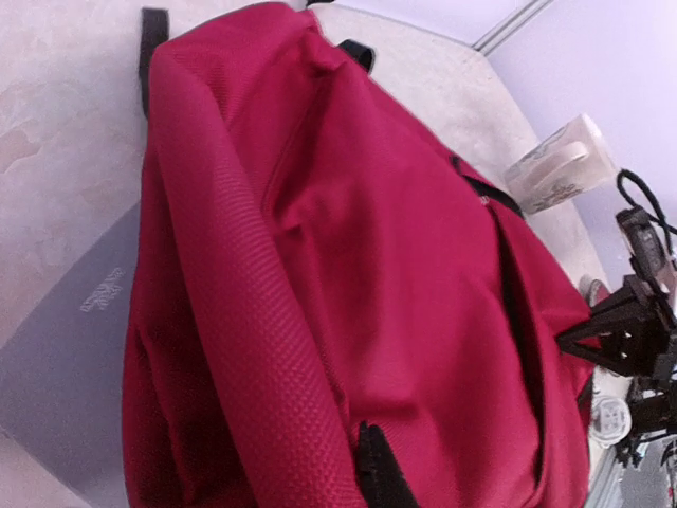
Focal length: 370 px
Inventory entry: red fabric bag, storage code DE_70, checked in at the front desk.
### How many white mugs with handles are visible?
There is one white mug with a handle.

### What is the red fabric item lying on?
A pale mottled surface

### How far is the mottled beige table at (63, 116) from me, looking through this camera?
roughly 19.1 centimeters

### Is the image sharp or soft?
The image looks rather soft and slightly grainy.

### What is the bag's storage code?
DE_70

